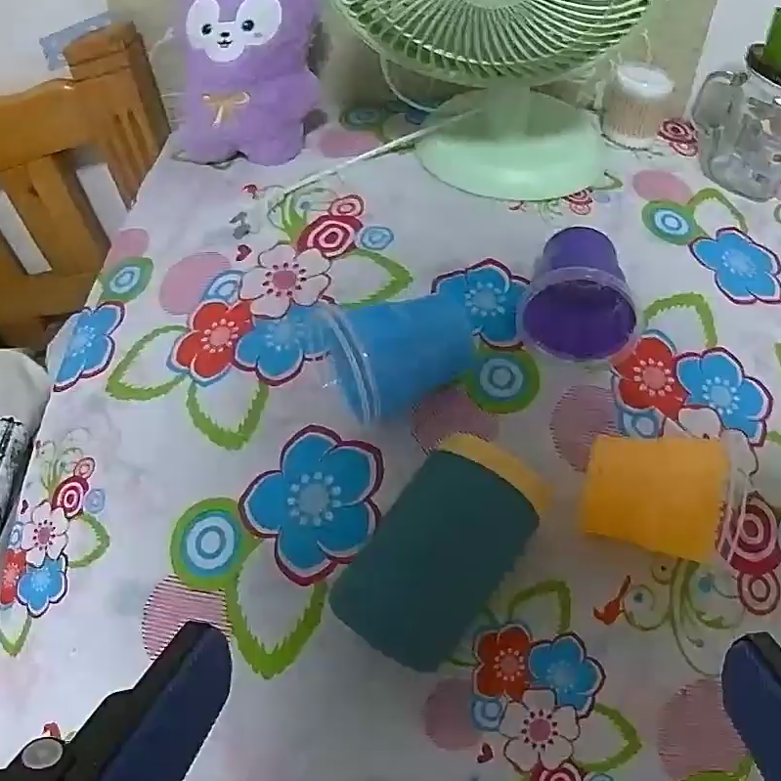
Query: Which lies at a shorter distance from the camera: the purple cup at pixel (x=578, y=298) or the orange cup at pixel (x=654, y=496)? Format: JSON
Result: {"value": "orange cup"}
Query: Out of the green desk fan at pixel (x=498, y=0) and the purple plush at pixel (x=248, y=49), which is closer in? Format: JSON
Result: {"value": "green desk fan"}
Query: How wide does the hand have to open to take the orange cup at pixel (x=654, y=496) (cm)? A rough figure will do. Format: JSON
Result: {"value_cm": 7}
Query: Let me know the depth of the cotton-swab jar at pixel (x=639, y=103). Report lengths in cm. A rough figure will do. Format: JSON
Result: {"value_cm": 48}
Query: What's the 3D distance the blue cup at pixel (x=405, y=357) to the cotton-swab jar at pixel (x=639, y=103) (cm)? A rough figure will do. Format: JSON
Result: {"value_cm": 38}
